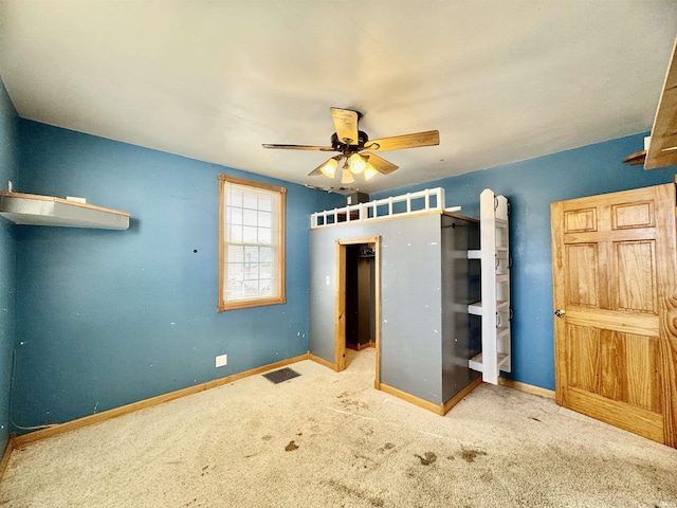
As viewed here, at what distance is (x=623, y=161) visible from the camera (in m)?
2.53

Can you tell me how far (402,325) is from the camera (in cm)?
303

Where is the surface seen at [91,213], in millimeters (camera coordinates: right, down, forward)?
(-1996, -329, 2178)

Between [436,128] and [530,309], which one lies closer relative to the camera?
[436,128]

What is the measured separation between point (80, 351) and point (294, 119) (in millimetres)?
2878

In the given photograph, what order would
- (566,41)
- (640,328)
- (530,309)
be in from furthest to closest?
(530,309) → (640,328) → (566,41)

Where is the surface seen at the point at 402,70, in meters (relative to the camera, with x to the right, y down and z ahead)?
(0.40, -1.15, 1.70)

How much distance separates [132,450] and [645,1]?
4.22m

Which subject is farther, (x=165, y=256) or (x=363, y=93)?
(x=165, y=256)

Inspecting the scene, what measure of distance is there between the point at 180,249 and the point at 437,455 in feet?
10.5

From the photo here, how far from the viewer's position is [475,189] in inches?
144

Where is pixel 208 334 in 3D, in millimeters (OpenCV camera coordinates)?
(-1570, 980, 3264)

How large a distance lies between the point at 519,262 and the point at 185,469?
3.83 metres

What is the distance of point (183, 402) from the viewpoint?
291 cm

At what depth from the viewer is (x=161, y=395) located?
2898 mm

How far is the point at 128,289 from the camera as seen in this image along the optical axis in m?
2.74

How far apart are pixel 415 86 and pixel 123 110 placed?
2283mm

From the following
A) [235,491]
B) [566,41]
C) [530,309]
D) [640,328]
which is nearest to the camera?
[566,41]

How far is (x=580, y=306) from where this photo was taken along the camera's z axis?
2662mm

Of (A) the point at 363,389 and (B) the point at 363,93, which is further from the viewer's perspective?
(A) the point at 363,389

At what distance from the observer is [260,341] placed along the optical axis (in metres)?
3.71

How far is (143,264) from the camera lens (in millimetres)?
2834

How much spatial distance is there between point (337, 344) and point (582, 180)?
342cm
